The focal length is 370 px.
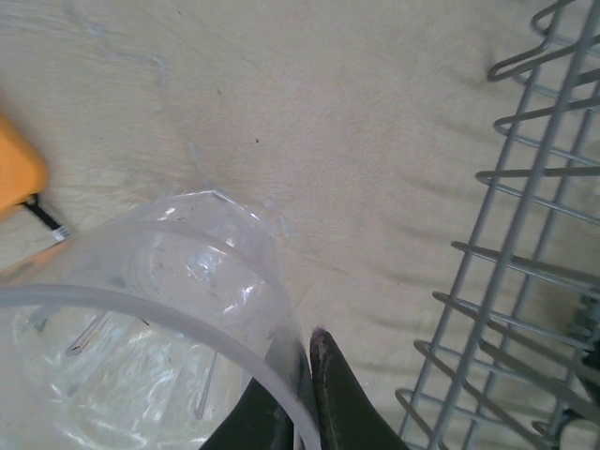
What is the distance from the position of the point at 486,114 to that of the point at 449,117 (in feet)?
0.089

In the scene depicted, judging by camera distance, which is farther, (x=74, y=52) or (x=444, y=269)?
(x=444, y=269)

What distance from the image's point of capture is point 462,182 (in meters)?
0.238

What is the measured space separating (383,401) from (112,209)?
0.204 metres

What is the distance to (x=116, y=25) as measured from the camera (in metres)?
0.186

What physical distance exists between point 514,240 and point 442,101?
11.3cm

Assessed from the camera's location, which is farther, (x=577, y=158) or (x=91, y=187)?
(x=577, y=158)

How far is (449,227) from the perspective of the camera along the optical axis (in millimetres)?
239

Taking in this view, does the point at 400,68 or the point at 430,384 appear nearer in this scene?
the point at 400,68

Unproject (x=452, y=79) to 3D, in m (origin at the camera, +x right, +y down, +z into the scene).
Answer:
(0.099, -0.091, 0.230)

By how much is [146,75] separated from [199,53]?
0.099 feet

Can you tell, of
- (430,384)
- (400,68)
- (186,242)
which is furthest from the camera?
(430,384)

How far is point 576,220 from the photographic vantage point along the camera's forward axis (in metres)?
0.258

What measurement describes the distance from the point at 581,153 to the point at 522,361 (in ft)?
0.500

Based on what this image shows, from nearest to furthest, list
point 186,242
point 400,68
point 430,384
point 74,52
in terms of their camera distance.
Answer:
point 186,242 < point 74,52 < point 400,68 < point 430,384

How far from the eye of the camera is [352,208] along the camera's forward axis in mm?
223

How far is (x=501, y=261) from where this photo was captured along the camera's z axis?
155 mm

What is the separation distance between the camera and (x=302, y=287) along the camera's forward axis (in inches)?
8.65

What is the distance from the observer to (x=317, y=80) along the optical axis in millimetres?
212

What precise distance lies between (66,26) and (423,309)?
259 mm

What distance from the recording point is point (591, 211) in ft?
0.854

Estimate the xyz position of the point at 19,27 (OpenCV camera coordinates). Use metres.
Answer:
(-0.135, -0.095, 0.177)

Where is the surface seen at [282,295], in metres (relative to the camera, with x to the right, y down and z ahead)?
(-0.008, 0.043, 0.217)
